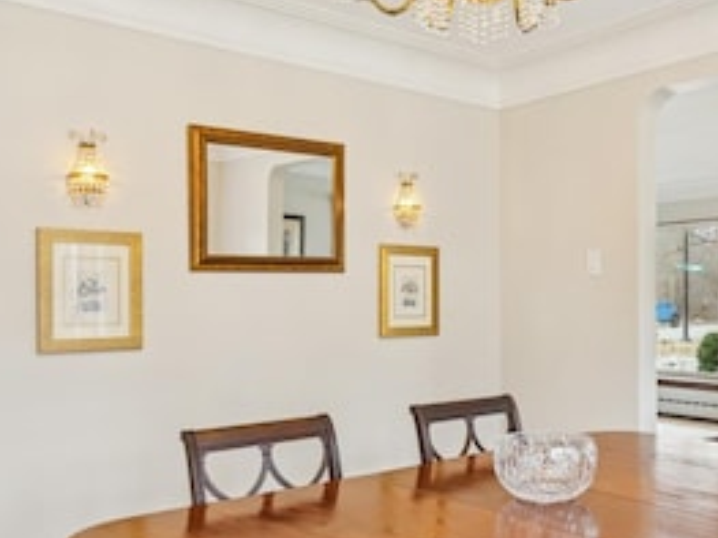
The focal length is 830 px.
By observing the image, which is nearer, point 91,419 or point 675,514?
point 675,514

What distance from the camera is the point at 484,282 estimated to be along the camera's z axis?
14.1 feet

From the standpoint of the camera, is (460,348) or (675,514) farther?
(460,348)

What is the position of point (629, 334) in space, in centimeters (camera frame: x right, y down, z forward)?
(123, 30, 367)

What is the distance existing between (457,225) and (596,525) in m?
2.62

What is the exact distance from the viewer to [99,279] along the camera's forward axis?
313cm

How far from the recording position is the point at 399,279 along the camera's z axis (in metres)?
3.96

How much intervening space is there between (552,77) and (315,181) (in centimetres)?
130

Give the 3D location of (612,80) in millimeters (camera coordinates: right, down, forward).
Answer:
(1168, -854, 3754)

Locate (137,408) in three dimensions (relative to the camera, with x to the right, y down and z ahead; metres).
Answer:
(-0.84, 0.54, 3.22)

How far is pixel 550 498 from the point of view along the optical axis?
6.22 feet

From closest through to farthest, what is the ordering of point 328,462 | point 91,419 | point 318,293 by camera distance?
point 328,462 → point 91,419 → point 318,293

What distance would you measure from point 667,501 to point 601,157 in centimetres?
223

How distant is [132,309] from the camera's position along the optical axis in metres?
3.20

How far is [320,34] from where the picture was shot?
3678 mm

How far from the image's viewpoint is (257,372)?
352cm

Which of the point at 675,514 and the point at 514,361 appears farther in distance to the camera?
the point at 514,361

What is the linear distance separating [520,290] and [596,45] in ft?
4.12

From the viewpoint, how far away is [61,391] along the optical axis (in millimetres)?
3055

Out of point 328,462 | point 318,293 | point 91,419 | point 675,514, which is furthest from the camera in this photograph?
point 318,293

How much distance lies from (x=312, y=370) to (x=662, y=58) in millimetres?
2030

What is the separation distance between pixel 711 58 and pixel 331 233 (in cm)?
177

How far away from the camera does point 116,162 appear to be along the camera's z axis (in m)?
3.19
